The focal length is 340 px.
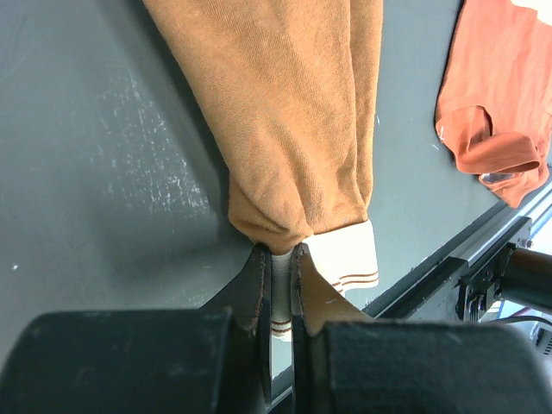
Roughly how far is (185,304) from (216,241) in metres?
0.028

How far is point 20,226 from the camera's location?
9.5 cm

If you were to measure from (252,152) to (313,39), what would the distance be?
0.171 feet

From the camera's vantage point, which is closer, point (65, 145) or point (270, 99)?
point (65, 145)

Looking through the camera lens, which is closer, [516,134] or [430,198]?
[430,198]

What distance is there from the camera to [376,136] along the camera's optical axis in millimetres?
199

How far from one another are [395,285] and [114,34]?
0.246 m

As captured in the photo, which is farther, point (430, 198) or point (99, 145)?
point (430, 198)

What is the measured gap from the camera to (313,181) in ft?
0.453

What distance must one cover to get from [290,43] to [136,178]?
74 millimetres

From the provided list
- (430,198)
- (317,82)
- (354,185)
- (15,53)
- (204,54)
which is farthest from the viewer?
(430,198)

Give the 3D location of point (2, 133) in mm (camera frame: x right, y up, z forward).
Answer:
(-74, 20, 89)

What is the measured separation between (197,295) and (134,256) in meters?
0.033

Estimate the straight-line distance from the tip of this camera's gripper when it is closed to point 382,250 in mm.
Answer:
106

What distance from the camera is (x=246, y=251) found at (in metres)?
0.152

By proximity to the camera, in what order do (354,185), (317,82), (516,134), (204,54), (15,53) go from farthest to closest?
(516,134) → (354,185) → (317,82) → (204,54) → (15,53)

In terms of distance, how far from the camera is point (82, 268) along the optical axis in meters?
0.109

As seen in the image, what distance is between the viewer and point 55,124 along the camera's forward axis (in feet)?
0.315

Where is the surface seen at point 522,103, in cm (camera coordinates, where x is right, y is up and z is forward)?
(25.0, 10.8, 34.4)

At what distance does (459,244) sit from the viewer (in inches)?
13.16

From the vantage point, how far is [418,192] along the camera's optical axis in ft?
0.812

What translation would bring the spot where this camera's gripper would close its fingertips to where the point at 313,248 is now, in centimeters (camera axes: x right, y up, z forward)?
(1.4, 0.1, 0.3)

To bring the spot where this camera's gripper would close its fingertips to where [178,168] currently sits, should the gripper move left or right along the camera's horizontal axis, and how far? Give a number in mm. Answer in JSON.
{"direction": "left", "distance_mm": 38}

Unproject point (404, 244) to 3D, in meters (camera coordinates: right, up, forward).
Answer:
(0.091, -0.027, 0.248)

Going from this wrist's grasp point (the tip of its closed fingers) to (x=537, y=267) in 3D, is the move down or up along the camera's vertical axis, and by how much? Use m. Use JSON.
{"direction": "down", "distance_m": 0.044}

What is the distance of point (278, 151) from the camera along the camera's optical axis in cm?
12.7
